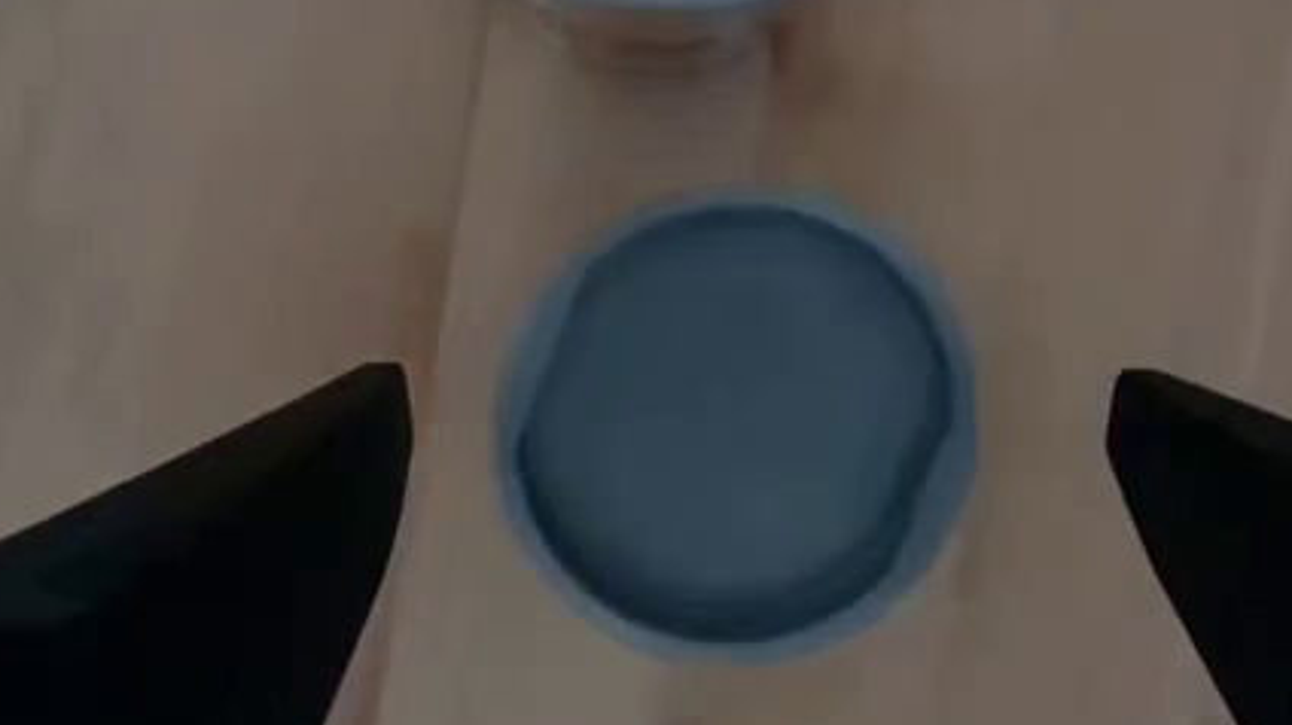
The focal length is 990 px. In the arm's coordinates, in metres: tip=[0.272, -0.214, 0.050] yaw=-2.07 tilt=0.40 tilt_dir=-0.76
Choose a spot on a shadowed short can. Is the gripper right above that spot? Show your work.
Shadowed short can: pixel (732, 424)
Where the gripper would land: (733, 389)
Offset right in the image ~ 0.001 m
Offset up in the image ~ -0.005 m
Image right, in the arm's axes = (cos(yaw), sin(yaw)) = (cos(-2.07), sin(-2.07)) = (-0.479, -0.878)
Image up, in the arm's axes = (-sin(yaw), cos(yaw)) = (0.878, -0.479)
Move = offset right * image right + offset up * image up = 0.001 * (-0.479, -0.878) + (-0.005) * (0.878, -0.479) = (-0.005, 0.002) m
New position = tip + move = (0.272, -0.214) + (-0.005, 0.002) = (0.267, -0.212) m
Length of the move = sqrt((-0.005)**2 + 0.002**2) = 0.005 m
Lined up (within 0.02 m)? 0.005 < 0.02, so yes
